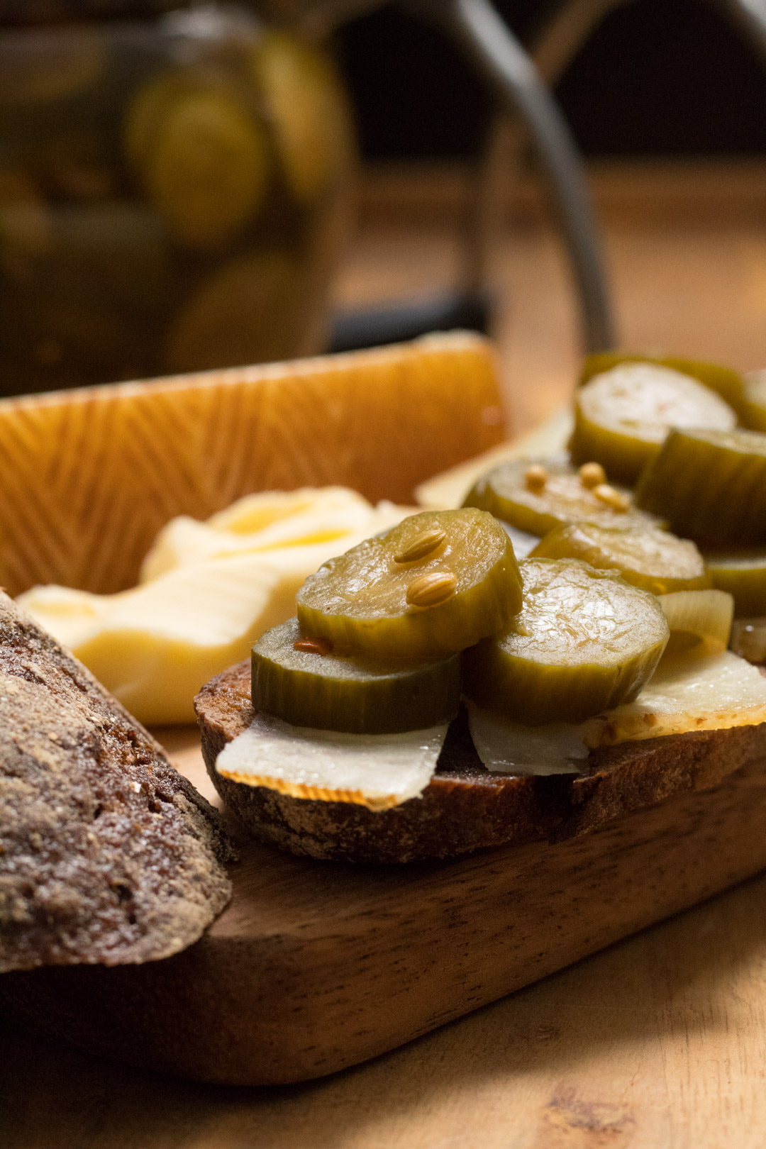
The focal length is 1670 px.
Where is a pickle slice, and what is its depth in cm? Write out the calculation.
Position in the image: (415, 589)
Endpoints: (300, 619), (515, 562)
Size in pixels = √((515 − 300)² + (619 − 562)²) = 222 px
Physical size ≈ 3.2 cm
Distance = focal length × physical size / size in pixels = 1670 × 3.2 / 222 = 24.1 cm
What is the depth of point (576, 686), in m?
0.235
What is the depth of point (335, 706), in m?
0.231
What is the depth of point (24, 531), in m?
0.333
